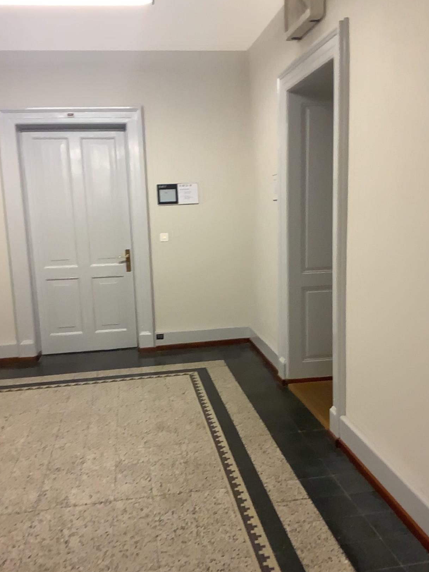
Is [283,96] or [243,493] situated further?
[283,96]

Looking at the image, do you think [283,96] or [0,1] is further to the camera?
[283,96]

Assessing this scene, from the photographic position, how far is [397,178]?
8.76ft

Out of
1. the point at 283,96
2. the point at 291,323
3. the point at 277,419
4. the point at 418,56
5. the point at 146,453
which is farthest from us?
the point at 291,323

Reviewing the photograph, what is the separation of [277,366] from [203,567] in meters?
2.48

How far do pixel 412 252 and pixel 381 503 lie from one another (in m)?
1.25

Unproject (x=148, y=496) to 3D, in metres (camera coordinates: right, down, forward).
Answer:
(-0.35, 1.10, 2.93)

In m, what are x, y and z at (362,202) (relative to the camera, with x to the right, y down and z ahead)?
(0.81, -0.45, 3.05)

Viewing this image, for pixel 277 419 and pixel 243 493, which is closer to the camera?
pixel 243 493

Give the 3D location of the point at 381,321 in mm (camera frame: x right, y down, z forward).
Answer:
(873, 185, 2931)

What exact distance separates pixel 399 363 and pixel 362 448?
28.9 inches

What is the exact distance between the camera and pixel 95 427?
3.85 m

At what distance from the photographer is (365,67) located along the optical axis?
2.95m

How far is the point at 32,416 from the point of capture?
4.06 meters

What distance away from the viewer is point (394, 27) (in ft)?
8.63

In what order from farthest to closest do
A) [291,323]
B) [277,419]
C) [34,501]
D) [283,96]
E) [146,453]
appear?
[291,323] > [283,96] > [277,419] > [146,453] > [34,501]

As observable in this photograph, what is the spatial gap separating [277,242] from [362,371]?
1685 millimetres

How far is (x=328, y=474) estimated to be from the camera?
3081mm

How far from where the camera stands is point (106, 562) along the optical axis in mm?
2406

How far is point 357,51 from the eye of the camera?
3.04 metres

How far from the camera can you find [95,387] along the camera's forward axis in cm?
469

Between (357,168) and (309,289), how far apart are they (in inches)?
65.7

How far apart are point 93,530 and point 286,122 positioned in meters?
3.13
